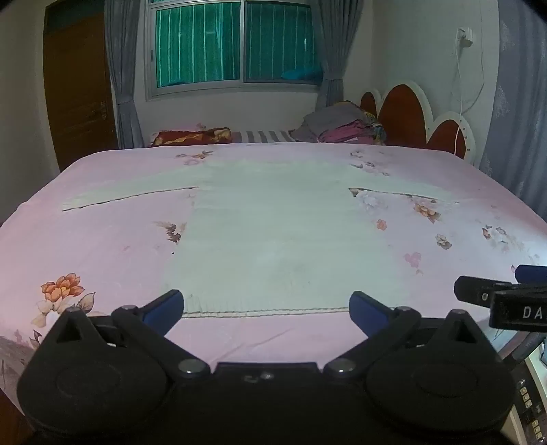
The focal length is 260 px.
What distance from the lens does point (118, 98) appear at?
1.700 meters

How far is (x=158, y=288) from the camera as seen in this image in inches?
14.04

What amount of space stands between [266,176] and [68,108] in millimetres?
2460

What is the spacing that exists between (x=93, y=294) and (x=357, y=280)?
1.412ft

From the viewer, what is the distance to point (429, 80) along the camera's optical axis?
123.5 cm

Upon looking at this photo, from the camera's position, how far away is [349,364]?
0.199 ft

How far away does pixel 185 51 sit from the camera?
1.763 m

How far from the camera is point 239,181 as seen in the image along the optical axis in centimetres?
63.6

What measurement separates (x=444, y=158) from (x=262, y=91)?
1674 mm

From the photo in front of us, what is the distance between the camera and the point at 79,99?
168.0cm

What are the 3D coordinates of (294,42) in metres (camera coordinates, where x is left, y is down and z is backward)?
(-0.240, -1.742, -1.843)

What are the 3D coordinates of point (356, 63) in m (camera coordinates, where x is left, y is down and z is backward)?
(-0.825, -1.591, -1.908)

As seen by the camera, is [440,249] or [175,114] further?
[175,114]

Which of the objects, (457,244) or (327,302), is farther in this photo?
(457,244)

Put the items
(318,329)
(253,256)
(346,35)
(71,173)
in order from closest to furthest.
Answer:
(318,329) < (253,256) < (71,173) < (346,35)

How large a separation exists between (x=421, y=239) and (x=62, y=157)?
9.851ft

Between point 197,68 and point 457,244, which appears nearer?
point 457,244

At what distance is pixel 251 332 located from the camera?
0.314m

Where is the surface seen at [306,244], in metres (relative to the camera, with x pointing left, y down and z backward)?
(-0.069, 0.021, -0.460)

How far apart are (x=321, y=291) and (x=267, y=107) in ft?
6.967

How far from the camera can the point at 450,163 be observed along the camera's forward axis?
0.892m

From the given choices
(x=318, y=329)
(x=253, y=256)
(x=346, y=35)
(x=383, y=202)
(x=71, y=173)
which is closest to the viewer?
(x=318, y=329)

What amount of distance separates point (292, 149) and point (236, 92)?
1.530 m
